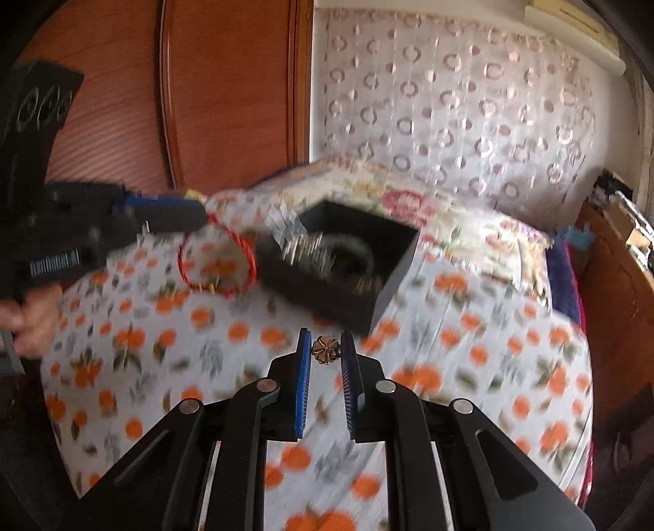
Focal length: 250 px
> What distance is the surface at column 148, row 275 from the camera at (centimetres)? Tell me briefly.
The depth is 27.2 cm.
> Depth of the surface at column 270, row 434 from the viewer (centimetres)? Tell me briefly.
Maybe 6.5 cm.
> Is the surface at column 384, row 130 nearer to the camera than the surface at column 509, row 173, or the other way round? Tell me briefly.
Should be the surface at column 509, row 173.
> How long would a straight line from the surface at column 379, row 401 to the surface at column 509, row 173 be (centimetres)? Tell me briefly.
Around 208.5 cm.
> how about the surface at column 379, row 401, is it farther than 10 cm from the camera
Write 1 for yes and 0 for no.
0
